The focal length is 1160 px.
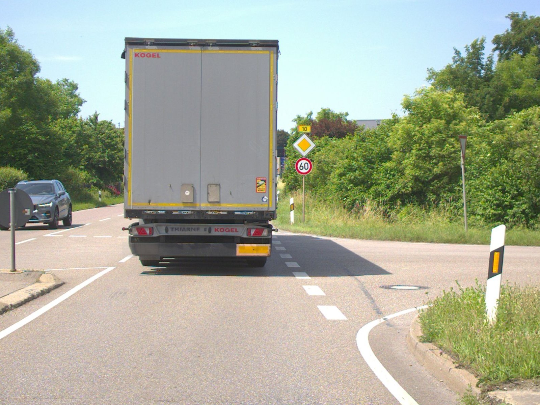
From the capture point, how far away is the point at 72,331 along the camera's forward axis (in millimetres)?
12020

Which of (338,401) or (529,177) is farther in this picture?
(529,177)

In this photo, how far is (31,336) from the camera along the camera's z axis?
37.5ft

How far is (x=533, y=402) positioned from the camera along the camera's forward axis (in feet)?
24.3

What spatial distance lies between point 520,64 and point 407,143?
3857 centimetres

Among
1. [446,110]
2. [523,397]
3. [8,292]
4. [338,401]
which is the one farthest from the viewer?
[446,110]

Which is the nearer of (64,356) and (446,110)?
(64,356)

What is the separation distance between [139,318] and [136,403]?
5.41m

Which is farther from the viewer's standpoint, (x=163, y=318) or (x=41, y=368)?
(x=163, y=318)

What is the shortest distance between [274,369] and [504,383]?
2423 millimetres

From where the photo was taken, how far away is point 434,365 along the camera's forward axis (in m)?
9.40

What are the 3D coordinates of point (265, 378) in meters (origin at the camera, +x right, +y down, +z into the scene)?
(-0.04, 1.38, 9.15)

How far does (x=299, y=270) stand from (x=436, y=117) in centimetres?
2311

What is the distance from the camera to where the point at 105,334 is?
1158 cm

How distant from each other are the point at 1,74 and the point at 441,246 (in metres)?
44.9

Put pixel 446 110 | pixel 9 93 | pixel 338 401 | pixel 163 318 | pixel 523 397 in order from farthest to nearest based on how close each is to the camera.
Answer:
pixel 9 93 > pixel 446 110 > pixel 163 318 > pixel 338 401 > pixel 523 397

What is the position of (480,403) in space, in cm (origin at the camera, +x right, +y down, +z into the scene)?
(137, 131, 758)

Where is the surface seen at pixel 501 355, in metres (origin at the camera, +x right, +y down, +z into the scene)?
(1.64, 1.08, 8.22)

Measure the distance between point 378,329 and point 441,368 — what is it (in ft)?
10.7

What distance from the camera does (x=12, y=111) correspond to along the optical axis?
66989mm

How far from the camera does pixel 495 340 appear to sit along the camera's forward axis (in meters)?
8.67

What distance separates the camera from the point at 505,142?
40576 millimetres

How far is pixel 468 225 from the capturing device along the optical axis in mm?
37527
